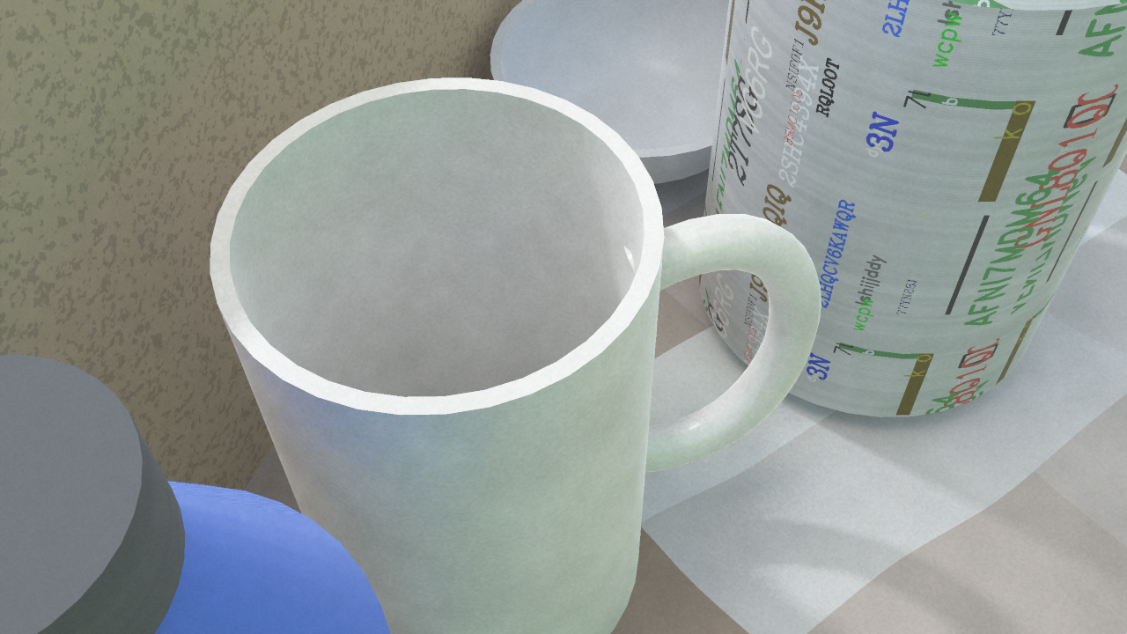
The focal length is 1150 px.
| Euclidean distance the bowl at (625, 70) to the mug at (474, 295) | 14cm |
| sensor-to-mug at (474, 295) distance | 25cm |
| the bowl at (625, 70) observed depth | 36cm |
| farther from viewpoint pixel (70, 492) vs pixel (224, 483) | Pixel (224, 483) |
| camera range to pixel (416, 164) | 21cm |
